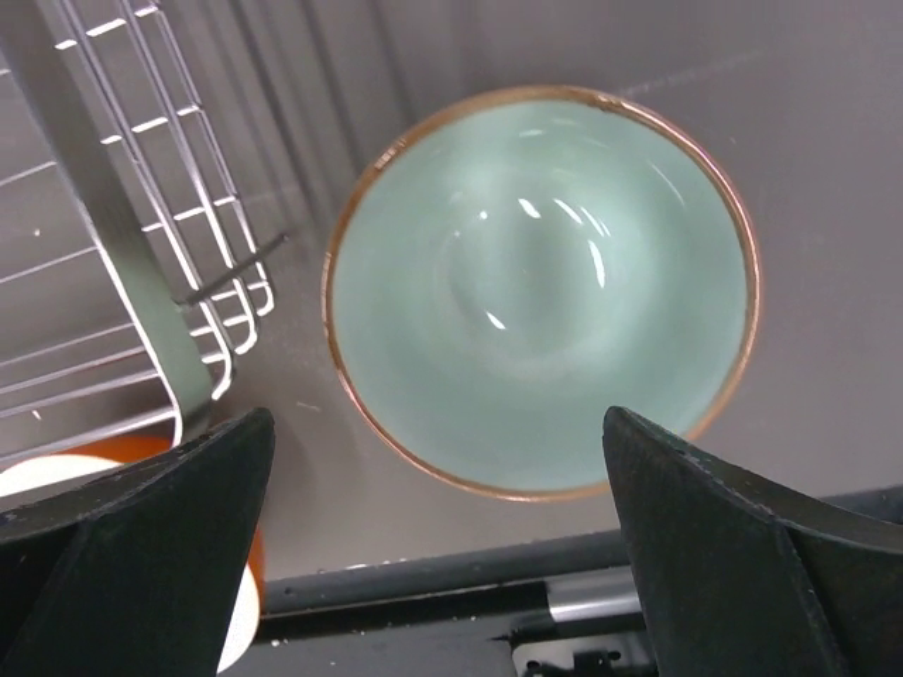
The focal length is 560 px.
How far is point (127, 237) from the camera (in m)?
0.11
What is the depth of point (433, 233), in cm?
19.9
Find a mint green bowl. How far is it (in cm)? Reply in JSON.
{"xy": [541, 261], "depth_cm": 20.4}
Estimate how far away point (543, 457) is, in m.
0.18
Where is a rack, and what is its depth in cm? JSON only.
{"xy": [143, 278], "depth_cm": 11.1}
